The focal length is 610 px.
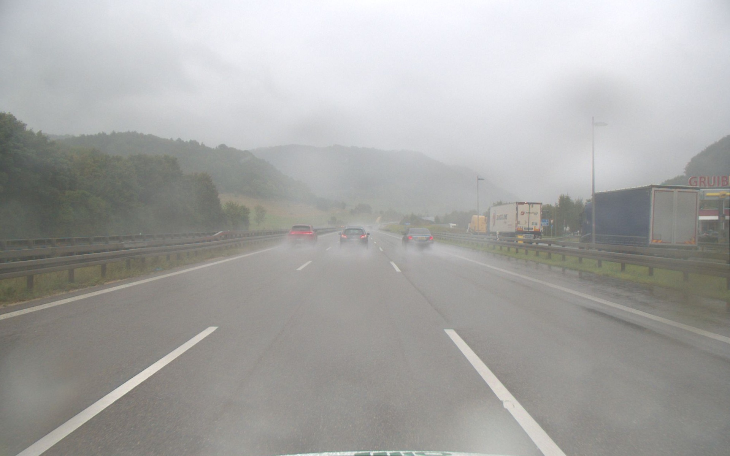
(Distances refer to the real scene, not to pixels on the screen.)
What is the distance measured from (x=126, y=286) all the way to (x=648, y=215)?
26.9m

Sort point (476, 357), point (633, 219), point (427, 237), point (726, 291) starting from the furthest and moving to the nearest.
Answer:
point (427, 237) → point (633, 219) → point (726, 291) → point (476, 357)

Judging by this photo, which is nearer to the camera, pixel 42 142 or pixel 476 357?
pixel 476 357

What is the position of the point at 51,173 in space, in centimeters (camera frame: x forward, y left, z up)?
(5703, 2966, 452)

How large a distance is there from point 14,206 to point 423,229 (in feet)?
123

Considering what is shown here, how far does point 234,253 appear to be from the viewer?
32221mm

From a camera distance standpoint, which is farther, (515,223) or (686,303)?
(515,223)

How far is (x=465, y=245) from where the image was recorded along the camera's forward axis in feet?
158

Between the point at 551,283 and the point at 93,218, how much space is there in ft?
210

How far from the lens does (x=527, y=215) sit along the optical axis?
61625 mm

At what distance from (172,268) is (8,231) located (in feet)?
127

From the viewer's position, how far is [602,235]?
1517 inches

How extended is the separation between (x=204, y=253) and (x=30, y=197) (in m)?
36.4

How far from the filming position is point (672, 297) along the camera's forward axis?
1260 inches

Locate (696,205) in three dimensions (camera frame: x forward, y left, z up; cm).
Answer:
(3197, -1694, 92)

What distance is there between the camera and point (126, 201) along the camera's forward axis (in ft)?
254

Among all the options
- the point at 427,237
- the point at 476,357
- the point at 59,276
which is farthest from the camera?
the point at 427,237

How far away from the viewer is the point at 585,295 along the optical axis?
45.6ft

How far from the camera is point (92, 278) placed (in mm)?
16876

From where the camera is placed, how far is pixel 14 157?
52.0 metres

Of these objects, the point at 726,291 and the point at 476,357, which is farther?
the point at 726,291

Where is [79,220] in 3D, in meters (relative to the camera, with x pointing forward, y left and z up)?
(66.61, 31.64, 0.41)

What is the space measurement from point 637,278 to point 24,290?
16.3 m
